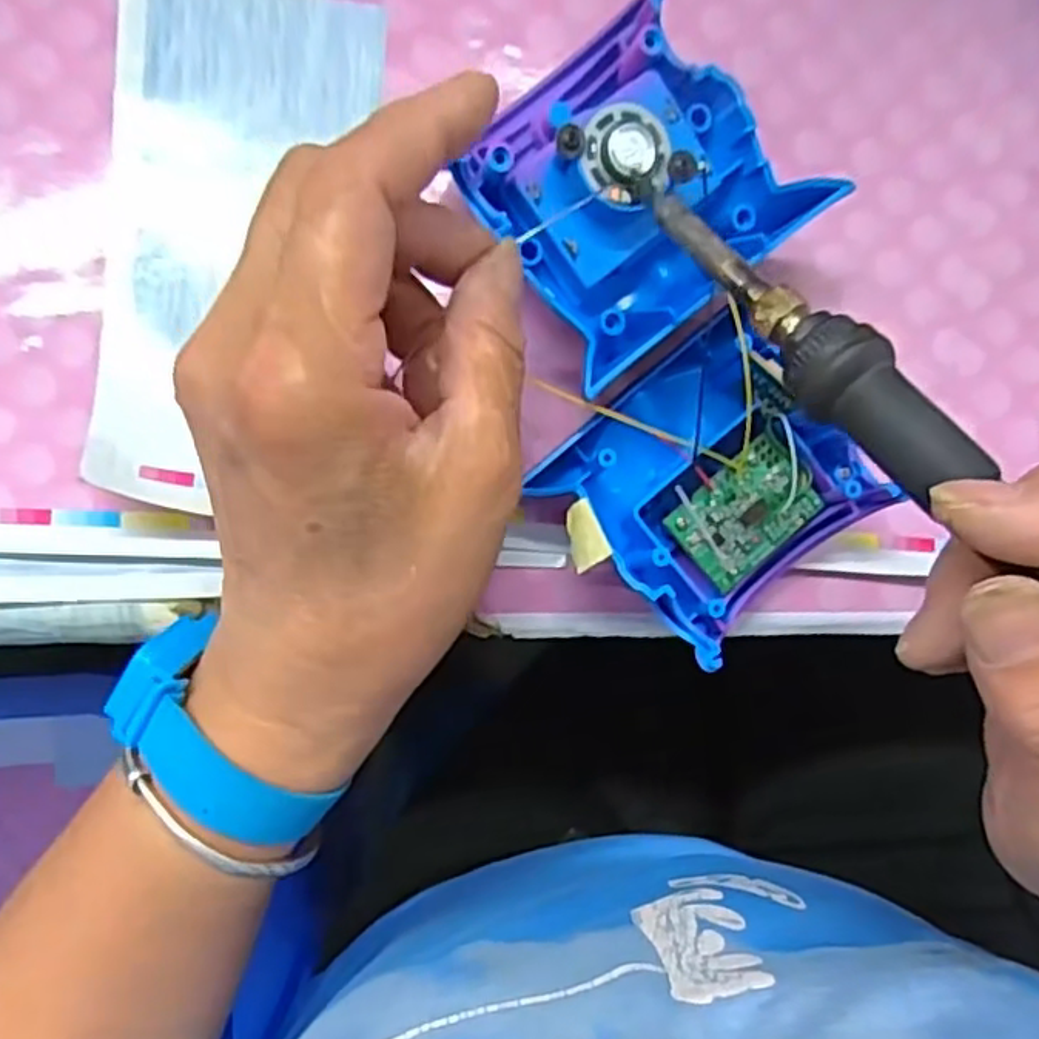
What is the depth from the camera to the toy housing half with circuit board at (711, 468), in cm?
27.3
